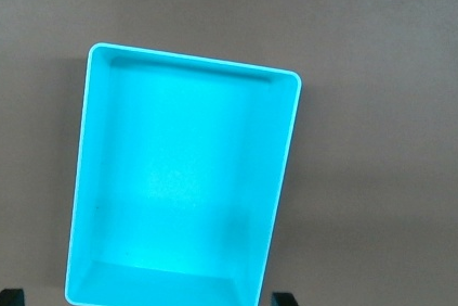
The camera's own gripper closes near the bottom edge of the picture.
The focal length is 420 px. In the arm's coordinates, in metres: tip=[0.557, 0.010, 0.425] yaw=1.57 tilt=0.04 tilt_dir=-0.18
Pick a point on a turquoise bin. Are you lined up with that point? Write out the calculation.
Turquoise bin: pixel (187, 135)
Spot straight below the gripper: (170, 143)
Error right in the image ≈ 0.023 m
Error up in the image ≈ 0.011 m
Image right, in the arm's axes = (cos(yaw), sin(yaw)) = (cos(1.57), sin(1.57)) = (0.001, 1.000)
Image up, in the arm's axes = (-sin(yaw), cos(yaw)) = (-1.000, 0.001)
Move = error right × image right + error up × image up = 0.023 × (0.001, 1.000) + 0.011 × (-1.000, 0.001) = (-0.011, 0.023) m
Goal = tip + move = (0.557, 0.010) + (-0.011, 0.023) = (0.546, 0.033) m
Length of the move = √((-0.011)² + 0.023²) = 0.025 m
Lined up (within 0.02 m)? 0.025 ≥ 0.02, so no
